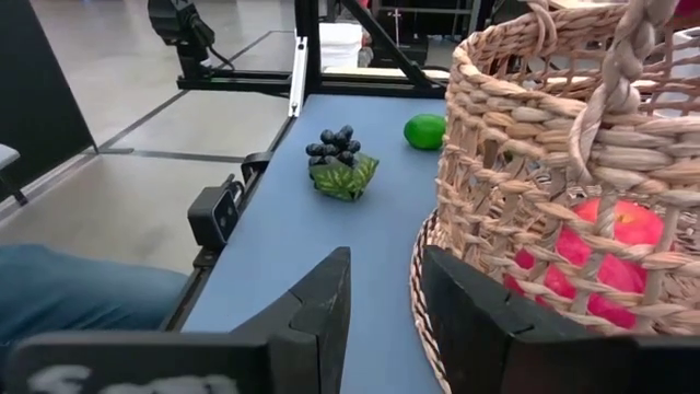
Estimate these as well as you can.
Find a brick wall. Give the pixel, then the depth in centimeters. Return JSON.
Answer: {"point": null, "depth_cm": null}
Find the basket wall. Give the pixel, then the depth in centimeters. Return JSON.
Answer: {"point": [525, 164], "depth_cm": 17.0}
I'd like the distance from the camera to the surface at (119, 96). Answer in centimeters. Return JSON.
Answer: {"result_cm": 283.0}
